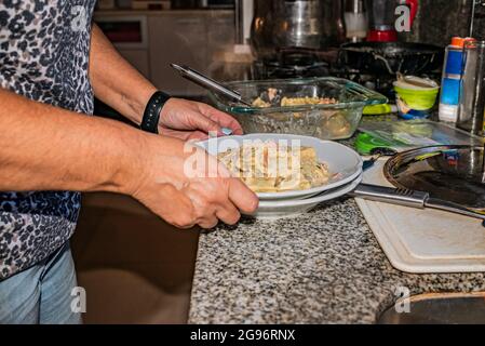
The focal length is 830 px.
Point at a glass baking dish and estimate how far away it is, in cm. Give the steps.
Position in the image: (302, 114)
Opposite edges: (214, 103), (387, 101)
Apparent size = sqrt((387 - 214)^2 + (103 - 101)^2) = 173 px
Real size: about 30.1 cm
Depth = focal length * real size / apparent size = 830 * 30.1 / 173 = 144.4 cm
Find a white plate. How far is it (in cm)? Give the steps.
Position in the image: (324, 152)
Opposite edges: (197, 144), (361, 170)
Apparent size = sqrt((361 - 197)^2 + (170 - 144)^2) = 166 px
Real size: about 24.6 cm
Depth = focal length * real size / apparent size = 830 * 24.6 / 166 = 123.0 cm
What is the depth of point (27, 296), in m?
1.19
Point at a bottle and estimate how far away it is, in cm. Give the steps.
Position in the image: (452, 80)
Opposite edges: (446, 121), (458, 37)
Apparent size = sqrt((458 - 446)^2 + (121 - 37)^2) = 85 px
Real size: about 16.1 cm
Depth = focal length * real size / apparent size = 830 * 16.1 / 85 = 157.2 cm
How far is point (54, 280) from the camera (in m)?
1.27
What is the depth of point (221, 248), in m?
1.09
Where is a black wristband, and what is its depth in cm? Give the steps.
Position in the image: (153, 111)
Opposite edges: (146, 131), (161, 92)
Apparent size = sqrt((161 - 146)^2 + (131 - 92)^2) = 42 px
Real size: about 6.8 cm
Depth = focal length * real size / apparent size = 830 * 6.8 / 42 = 134.4 cm
